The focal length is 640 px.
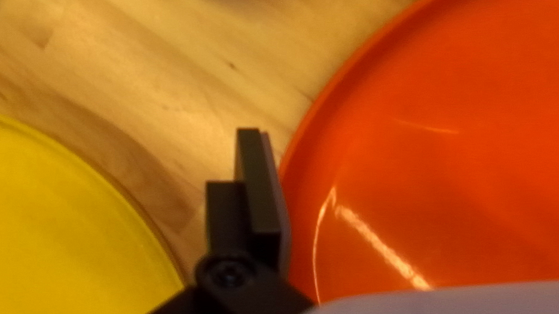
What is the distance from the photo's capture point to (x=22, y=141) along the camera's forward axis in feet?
0.892

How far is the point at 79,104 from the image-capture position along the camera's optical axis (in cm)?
26.6

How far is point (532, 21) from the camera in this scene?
0.227 metres

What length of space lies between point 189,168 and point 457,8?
4.71 inches

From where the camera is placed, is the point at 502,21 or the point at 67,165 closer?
the point at 502,21

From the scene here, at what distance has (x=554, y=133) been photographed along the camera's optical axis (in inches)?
9.34

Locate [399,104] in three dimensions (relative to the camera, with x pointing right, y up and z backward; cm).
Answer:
(4.3, 1.9, -24.0)

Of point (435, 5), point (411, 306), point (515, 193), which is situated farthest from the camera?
point (515, 193)

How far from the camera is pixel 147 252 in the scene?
0.278 metres

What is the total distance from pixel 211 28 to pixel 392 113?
0.076 m

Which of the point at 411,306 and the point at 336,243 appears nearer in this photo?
the point at 411,306

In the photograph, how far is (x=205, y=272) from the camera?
4.04 inches

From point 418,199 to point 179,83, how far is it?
0.104 meters

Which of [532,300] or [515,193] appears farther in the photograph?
[515,193]

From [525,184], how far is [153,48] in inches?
5.89

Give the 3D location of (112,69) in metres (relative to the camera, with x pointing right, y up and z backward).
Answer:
(-0.070, 0.037, -0.259)

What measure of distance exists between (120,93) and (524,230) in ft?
0.543

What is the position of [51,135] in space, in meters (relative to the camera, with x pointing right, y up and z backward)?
(-0.102, 0.010, -0.272)

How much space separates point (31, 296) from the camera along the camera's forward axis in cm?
29.6

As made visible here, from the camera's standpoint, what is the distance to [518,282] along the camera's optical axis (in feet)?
0.839

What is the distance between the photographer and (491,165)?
0.244 m

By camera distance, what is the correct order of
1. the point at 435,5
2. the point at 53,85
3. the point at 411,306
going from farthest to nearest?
the point at 53,85, the point at 435,5, the point at 411,306

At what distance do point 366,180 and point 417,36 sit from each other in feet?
0.189
